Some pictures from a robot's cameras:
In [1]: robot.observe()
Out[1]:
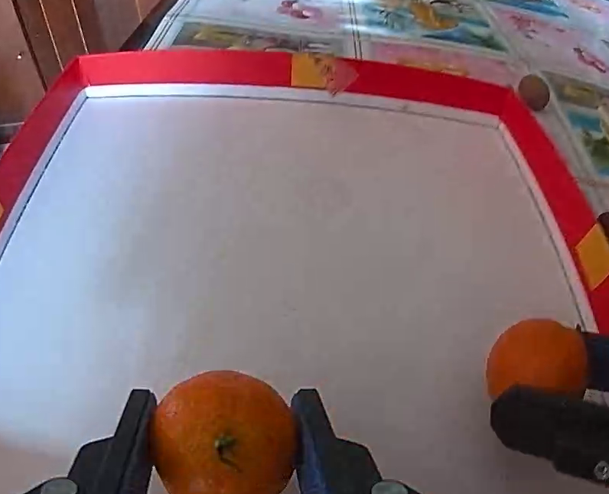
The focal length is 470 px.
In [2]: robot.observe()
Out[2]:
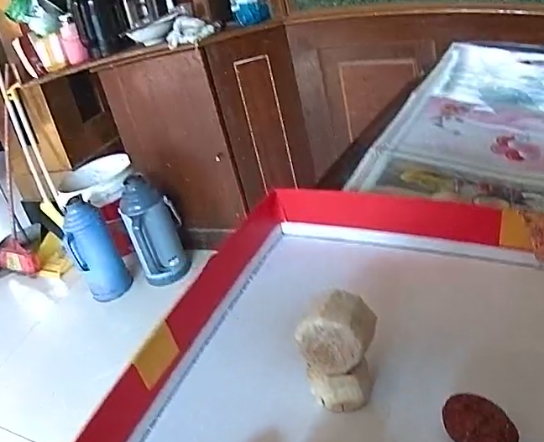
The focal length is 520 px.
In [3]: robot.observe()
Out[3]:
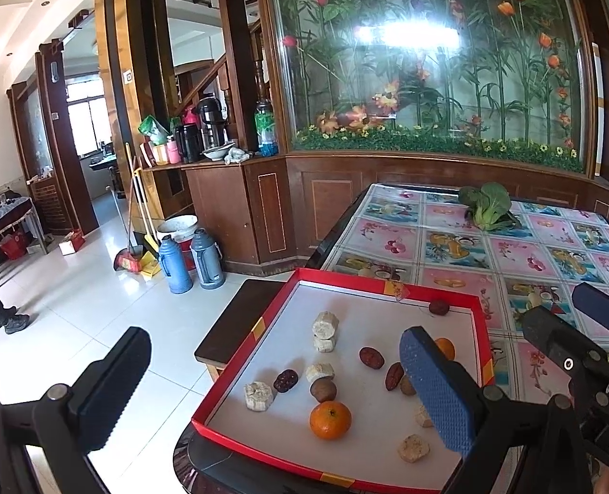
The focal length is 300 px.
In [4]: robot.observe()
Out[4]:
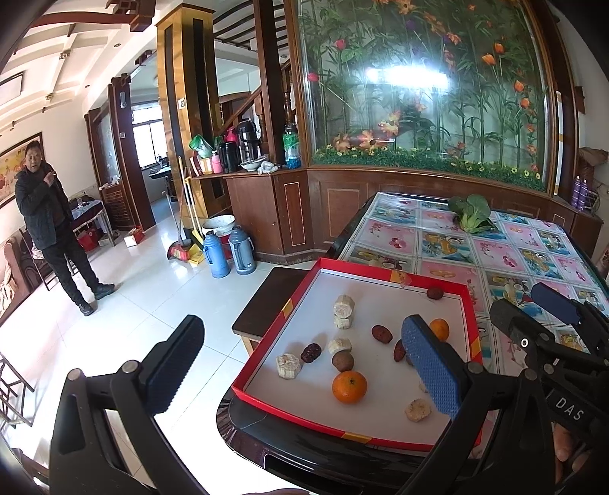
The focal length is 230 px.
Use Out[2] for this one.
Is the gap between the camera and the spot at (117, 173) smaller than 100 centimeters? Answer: no
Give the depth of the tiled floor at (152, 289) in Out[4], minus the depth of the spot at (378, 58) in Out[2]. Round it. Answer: 30 centimeters
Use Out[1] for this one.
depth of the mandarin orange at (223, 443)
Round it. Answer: 9 centimeters
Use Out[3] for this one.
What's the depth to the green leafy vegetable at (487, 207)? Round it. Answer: 54 centimeters
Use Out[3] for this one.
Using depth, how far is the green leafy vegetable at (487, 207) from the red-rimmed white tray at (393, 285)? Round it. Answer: 34 centimeters
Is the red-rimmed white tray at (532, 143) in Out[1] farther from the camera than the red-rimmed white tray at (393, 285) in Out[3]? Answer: no
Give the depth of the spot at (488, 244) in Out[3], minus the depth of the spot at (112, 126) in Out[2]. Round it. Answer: -161 centimeters
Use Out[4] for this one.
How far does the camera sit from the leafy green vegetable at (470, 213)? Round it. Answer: 49 centimeters
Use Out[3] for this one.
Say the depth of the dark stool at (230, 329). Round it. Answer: 73 centimeters
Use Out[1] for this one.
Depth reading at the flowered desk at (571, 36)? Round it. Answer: 41 centimeters
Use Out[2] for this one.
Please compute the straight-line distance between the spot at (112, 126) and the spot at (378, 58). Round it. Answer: 122 centimeters
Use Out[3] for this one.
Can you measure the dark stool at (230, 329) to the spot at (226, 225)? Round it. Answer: 107 centimeters
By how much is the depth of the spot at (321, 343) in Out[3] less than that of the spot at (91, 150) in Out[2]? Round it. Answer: 172 centimeters
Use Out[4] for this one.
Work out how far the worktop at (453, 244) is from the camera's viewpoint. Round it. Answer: 47 centimeters
